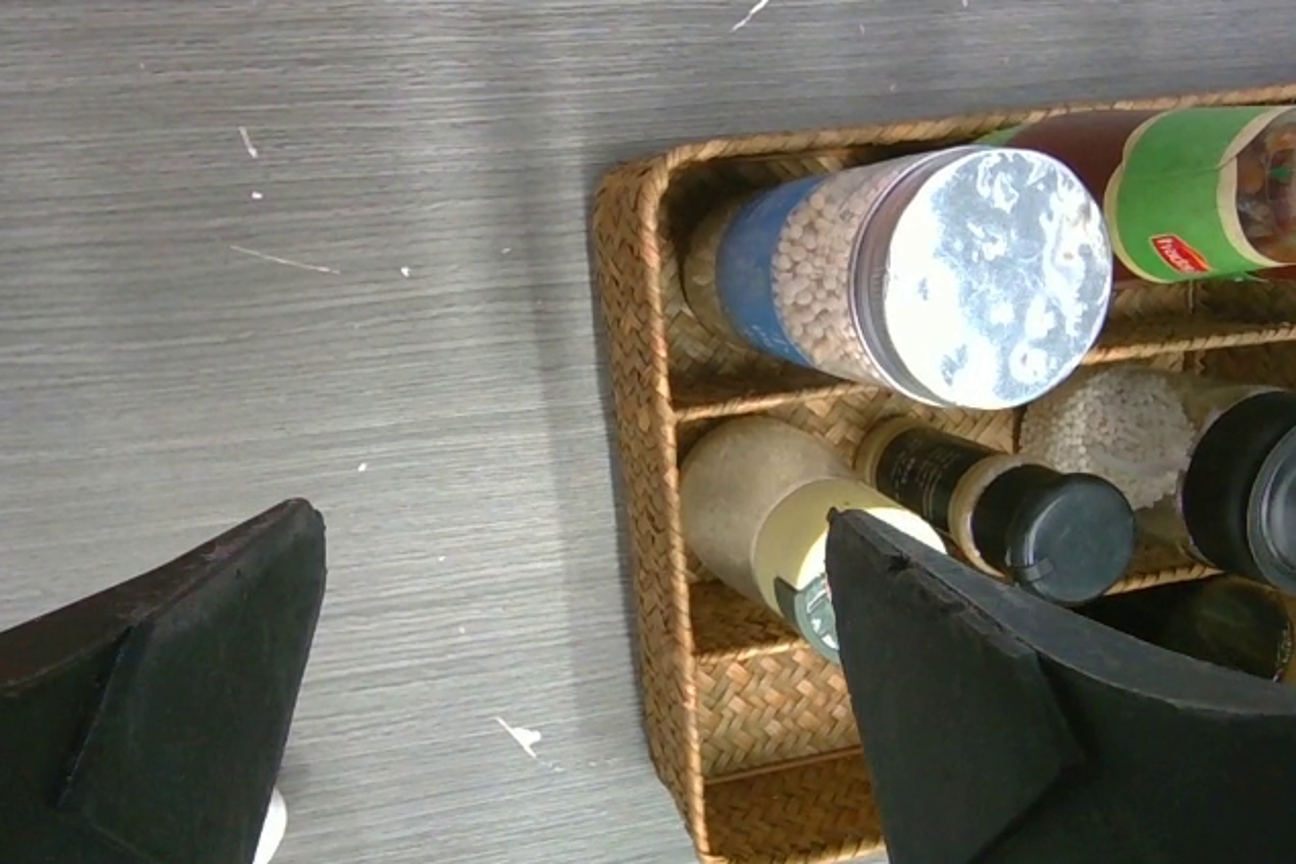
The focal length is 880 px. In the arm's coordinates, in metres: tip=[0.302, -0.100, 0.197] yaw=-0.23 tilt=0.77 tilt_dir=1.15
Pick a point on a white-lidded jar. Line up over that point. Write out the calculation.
White-lidded jar: at (769, 479)
Spot straight below the gripper: (490, 397)
Offset right in the picture ~ 0.084 m
Offset up in the picture ~ -0.021 m
Picture right, in the arm's axes = (cos(yaw), sin(yaw)) = (cos(-0.23), sin(-0.23)) = (0.974, -0.228)
Picture up, in the arm's axes = (-sin(yaw), cos(yaw)) = (0.228, 0.974)
Move = offset right * picture right + offset up * picture up = 0.084 * (0.974, -0.228) + (-0.021) * (0.228, 0.974) = (0.077, -0.040) m
Target = tip + move = (0.302, -0.100) + (0.077, -0.040) = (0.379, -0.140) m
Distance to move = sqrt(0.077**2 + (-0.040)**2) = 0.087 m
Already lined up (within 0.02 m)? 0.087 >= 0.02, so no
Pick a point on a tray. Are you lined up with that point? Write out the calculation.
Tray: at (750, 730)
Spot straight below the gripper: (490, 397)
Offset right in the picture ~ 0.107 m
Offset up in the picture ~ -0.143 m
Picture right, in the arm's axes = (cos(yaw), sin(yaw)) = (cos(-0.23), sin(-0.23)) = (0.974, -0.228)
Picture up, in the arm's axes = (-sin(yaw), cos(yaw)) = (0.228, 0.974)
Move = offset right * picture right + offset up * picture up = 0.107 * (0.974, -0.228) + (-0.143) * (0.228, 0.974) = (0.072, -0.164) m
Target = tip + move = (0.302, -0.100) + (0.072, -0.164) = (0.374, -0.264) m
Distance to move = sqrt(0.072**2 + (-0.164)**2) = 0.179 m
Lined up (within 0.02 m)? 0.179 >= 0.02, so no
